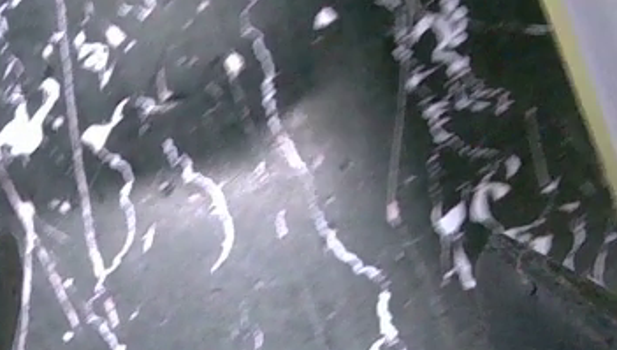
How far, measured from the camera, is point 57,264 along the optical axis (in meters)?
0.198

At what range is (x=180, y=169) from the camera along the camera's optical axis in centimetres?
20.1

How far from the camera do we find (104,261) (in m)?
0.202

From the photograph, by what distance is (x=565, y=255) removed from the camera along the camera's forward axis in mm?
250

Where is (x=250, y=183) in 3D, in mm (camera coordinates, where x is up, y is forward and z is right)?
(-2, 208, -16)

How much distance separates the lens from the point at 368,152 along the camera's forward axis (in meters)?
0.216

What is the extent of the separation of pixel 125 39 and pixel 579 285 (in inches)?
4.78

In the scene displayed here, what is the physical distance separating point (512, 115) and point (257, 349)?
0.102 metres

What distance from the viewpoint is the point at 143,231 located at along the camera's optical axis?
0.203 meters

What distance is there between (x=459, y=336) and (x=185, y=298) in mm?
91

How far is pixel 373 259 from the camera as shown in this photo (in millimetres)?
228

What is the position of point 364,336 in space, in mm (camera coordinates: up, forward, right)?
(-49, 236, 17)

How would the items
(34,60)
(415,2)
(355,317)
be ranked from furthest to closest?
(355,317)
(415,2)
(34,60)

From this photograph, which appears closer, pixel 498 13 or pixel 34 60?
pixel 34 60

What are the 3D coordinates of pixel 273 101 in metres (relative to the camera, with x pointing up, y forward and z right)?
(0.020, 0.203, -0.010)

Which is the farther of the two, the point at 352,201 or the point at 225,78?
the point at 352,201

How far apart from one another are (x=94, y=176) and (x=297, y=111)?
0.057 meters

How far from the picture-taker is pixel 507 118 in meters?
0.226

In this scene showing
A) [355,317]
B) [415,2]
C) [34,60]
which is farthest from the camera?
[355,317]

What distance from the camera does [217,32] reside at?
19.2 cm

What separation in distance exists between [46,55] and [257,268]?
8.3 cm

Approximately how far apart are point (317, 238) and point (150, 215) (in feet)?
0.160

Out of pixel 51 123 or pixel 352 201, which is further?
pixel 352 201
